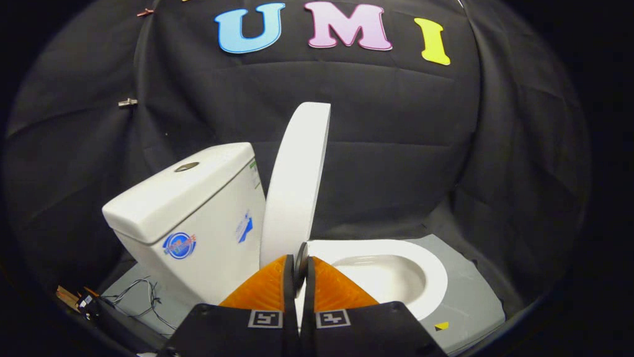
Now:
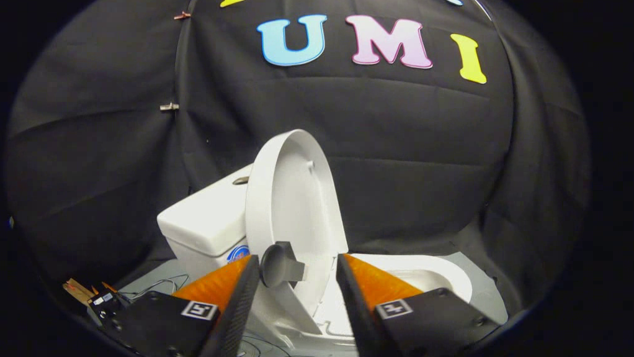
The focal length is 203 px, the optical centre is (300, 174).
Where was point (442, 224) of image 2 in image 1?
[410, 206]
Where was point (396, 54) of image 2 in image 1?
[354, 37]
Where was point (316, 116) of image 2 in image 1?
[270, 101]
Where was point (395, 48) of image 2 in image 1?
[353, 31]
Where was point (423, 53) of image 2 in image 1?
[383, 35]
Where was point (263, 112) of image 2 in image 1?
[219, 100]
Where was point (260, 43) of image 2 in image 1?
[217, 33]
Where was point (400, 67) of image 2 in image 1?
[358, 49]
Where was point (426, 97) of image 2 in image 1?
[385, 79]
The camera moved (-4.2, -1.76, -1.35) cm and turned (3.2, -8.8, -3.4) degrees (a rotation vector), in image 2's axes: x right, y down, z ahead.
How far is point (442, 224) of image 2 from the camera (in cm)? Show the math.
In image 1: (410, 206)
Lens distortion: too large to triangulate
Depth by eye ≈ 72.7 cm
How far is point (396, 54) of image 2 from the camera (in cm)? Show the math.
In image 1: (354, 37)
Lens distortion: too large to triangulate
Depth by eye ≈ 58.5 cm
